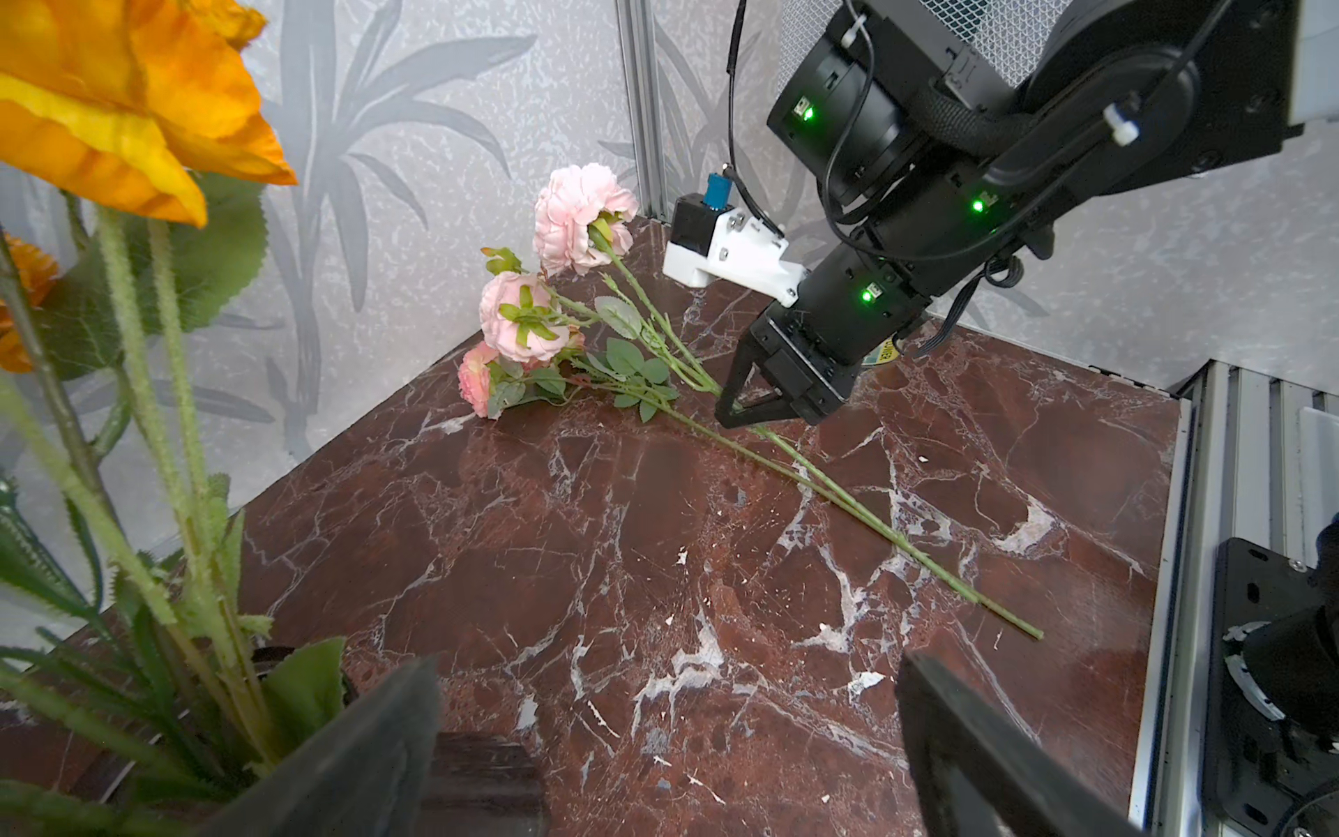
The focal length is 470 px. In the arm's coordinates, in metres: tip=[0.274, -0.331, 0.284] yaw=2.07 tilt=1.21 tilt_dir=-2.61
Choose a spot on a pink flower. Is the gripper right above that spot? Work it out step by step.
Pink flower: pixel (579, 218)
Where the gripper would land: (700, 811)
Offset right in the picture ≈ -0.067 m
Offset up in the picture ≈ 0.295 m
Picture right, in the arm's axes = (cos(yaw), sin(yaw)) = (cos(2.07), sin(2.07)) = (-0.479, 0.878)
Picture up, in the arm's axes = (-sin(yaw), cos(yaw)) = (-0.878, -0.479)
Move = offset right · picture right + offset up · picture up = -0.067 · (-0.479, 0.878) + 0.295 · (-0.878, -0.479) = (-0.227, -0.200) m
Goal = tip + move = (0.274, -0.331) + (-0.227, -0.200) = (0.047, -0.531) m
Length of the move = √((-0.227)² + (-0.200)²) = 0.303 m
Lined up (within 0.02 m)? 0.303 ≥ 0.02, so no
